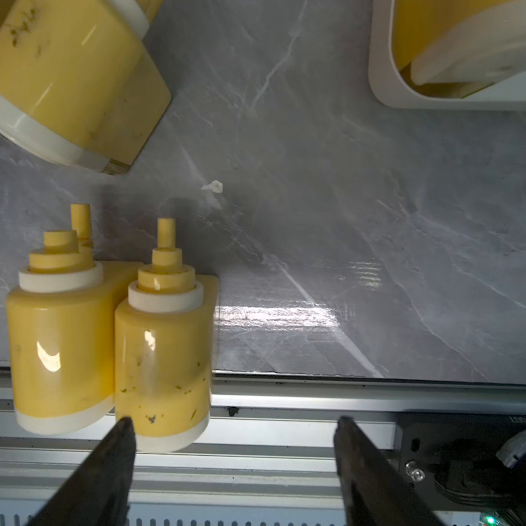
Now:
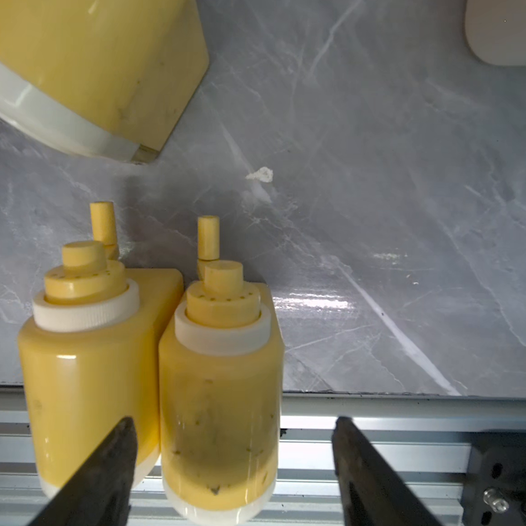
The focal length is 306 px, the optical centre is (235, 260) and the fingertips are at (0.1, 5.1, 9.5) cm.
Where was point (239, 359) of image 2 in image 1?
[173, 316]
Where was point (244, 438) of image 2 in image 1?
[175, 378]
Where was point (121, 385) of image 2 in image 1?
[84, 335]
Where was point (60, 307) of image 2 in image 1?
[40, 274]
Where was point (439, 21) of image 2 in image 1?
[350, 73]
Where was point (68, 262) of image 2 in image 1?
[48, 243]
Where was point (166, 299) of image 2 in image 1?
[125, 279]
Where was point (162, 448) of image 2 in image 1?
[115, 391]
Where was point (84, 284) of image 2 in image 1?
[59, 258]
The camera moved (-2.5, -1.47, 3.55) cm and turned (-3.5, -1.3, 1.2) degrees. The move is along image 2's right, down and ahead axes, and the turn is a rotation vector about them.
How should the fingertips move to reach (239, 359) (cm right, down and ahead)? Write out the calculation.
In image 1: (173, 316)
Lens distortion: small
Corrected for the turn = (173, 316) rotated by (3.5, 1.3, -1.2) degrees = (182, 298)
Disparity in y = 298 − 359 = -61 px
Pixels from centre = 298 − 260 = 38 px
Depth = (focal length × move down − pixels from centre × move ahead) / disparity = (306 × (-1.47) − 38 × 3.55) / (-61) = (-449.82 − 134.9) / (-61) = -584.72 / (-61) = 9.6 cm
Right of the camera ≈ 0.1 cm
Down from the camera ≈ 2.9 cm
Offset = (right, down, depth) − fingertips = (0.1, 2.9, 9.6) − (0.1, 5.1, 9.5) = (0.0, -2.2, 0.1) cm
Between the fingers? no
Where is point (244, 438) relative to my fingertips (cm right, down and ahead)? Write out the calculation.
In image 1: (175, 378)
Lens distortion: small
Corrected for the turn = (175, 378) rotated by (3.5, 1.3, -1.2) degrees = (186, 358)
Disparity in y = 358 − 438 = -80 px
Pixels from centre = 358 − 260 = 98 px
Depth = (focal length × move down − pixels from centre × move ahead) / disparity = (306 × (-1.47) − 98 × 3.55) / (-80) = (-449.82 − 347.9) / (-80) = -797.72 / (-80) = 10.0 cm
Right of the camera ≈ 0.3 cm
Down from the camera ≈ 5.4 cm
Offset = (right, down, depth) − fingertips = (0.3, 5.4, 10.0) − (0.1, 5.1, 9.5) = (0.2, 0.3, 0.5) cm
Between the fingers? yes
